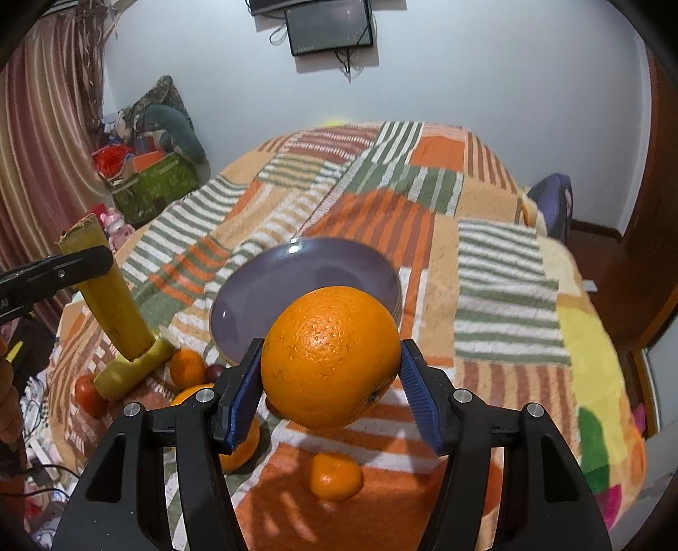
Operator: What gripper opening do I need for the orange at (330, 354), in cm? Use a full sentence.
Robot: In reality, the orange at (330, 354) is 5.0 cm wide.
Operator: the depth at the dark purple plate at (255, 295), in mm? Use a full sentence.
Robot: The camera is separated from the dark purple plate at (255, 295) by 278 mm.
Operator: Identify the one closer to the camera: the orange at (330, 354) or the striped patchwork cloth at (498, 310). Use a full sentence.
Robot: Of the two, the orange at (330, 354) and the striped patchwork cloth at (498, 310), the one nearest the camera is the orange.
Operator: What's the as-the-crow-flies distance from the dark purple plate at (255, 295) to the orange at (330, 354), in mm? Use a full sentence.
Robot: The direct distance between the dark purple plate at (255, 295) and the orange at (330, 354) works out to 212 mm.
